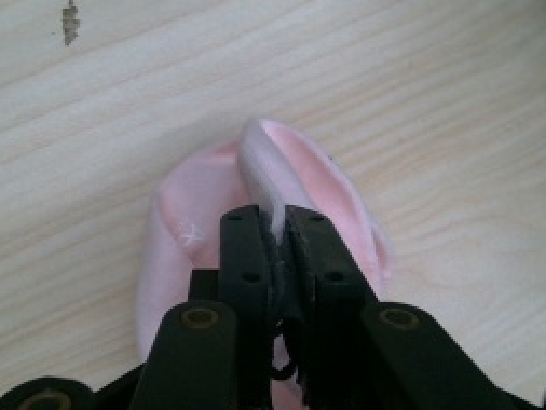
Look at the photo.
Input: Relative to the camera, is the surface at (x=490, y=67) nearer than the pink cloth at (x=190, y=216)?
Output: no
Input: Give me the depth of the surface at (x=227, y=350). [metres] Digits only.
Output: 0.065
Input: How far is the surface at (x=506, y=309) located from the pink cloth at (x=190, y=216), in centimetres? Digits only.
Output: 11.7
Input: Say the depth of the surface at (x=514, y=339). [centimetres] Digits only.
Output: 17.3
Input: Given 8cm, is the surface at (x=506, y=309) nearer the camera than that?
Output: no
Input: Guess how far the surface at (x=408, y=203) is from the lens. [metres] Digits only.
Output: 0.171
